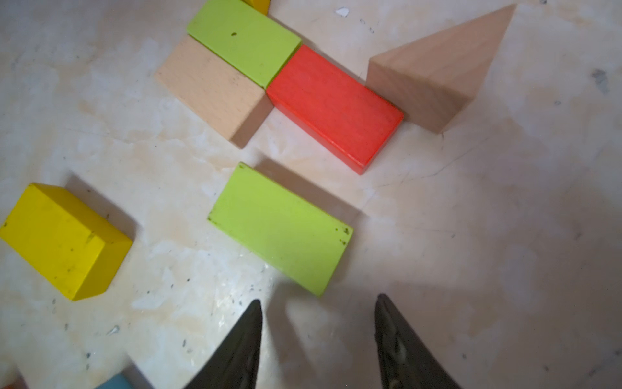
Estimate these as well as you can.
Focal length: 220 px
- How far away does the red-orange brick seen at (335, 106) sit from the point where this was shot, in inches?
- About 3.9 inches from the camera.
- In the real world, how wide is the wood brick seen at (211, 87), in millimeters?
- It's about 29 millimeters across.
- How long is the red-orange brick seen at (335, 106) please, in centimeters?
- About 5.9 centimeters, I think.
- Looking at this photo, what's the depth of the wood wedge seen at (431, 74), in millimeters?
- About 81 millimeters.
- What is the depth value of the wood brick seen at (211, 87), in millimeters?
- Estimated at 110 millimeters.
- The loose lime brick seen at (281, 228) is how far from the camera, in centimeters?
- Around 9.5 centimeters.
